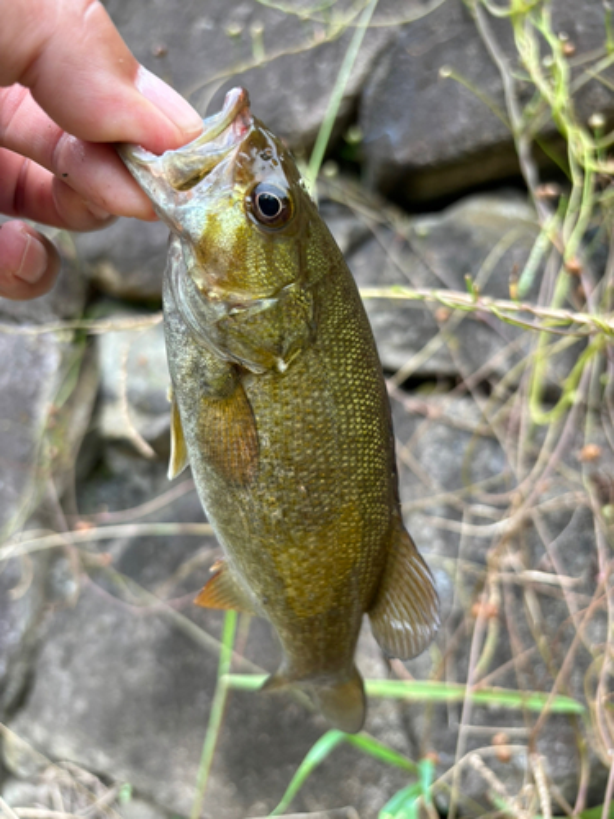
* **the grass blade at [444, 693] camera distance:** 42.4 centimeters
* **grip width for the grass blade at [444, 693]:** 0.9 centimeters
